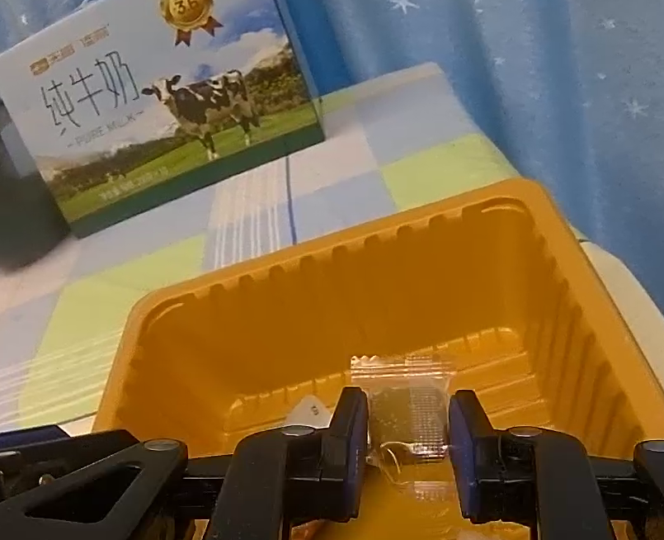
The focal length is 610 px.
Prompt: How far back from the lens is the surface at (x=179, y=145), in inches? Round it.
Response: around 22 inches

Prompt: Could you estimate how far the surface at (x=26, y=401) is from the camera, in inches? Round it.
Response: around 16 inches

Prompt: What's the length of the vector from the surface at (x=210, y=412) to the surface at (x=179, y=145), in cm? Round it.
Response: around 31 centimetres

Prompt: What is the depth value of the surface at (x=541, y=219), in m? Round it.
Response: around 0.26 metres

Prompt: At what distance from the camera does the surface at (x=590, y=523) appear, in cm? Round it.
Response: around 7 centimetres

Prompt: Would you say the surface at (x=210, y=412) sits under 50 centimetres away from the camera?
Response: yes

